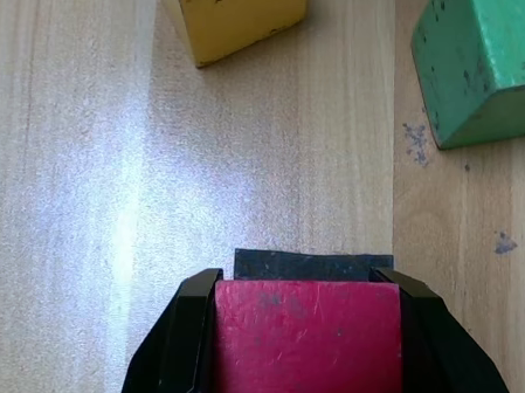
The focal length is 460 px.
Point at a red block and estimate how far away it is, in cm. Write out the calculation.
Location: (305, 362)
Endpoints: (216, 371), (401, 374)
Span in pixels = sqrt((401 - 216)**2 + (374 - 371)**2) = 185 px
Physical span ~ 4.1 cm
Depth = focal length * physical span / span in pixels = 460 * 4.1 / 185 = 10.2 cm
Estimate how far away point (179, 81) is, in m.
0.16
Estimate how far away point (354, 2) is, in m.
0.16
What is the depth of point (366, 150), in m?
0.15
